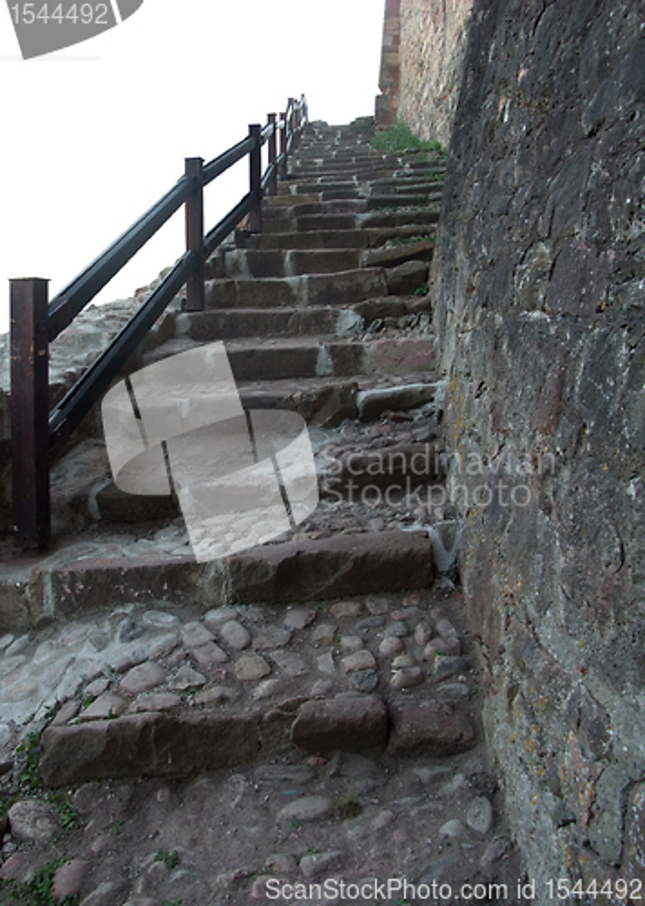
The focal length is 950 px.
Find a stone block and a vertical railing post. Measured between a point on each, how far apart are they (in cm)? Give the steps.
Stone block: pixel (341, 725), depth ≈ 311.4 cm
Vertical railing post: pixel (29, 412), depth ≈ 386.7 cm
Gap across the image ≈ 164.5 cm
Depth gap = 386.7 - 311.4 = 75.3 cm
Distance = sqrt(gap across the image^2 + depth gap^2) = sqrt(164.5^2 + 75.3^2) = 180.9 cm
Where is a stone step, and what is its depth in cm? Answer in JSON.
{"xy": [218, 578], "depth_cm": 366.9}
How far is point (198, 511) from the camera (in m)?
4.159
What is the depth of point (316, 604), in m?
3.639
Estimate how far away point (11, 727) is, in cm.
327.1
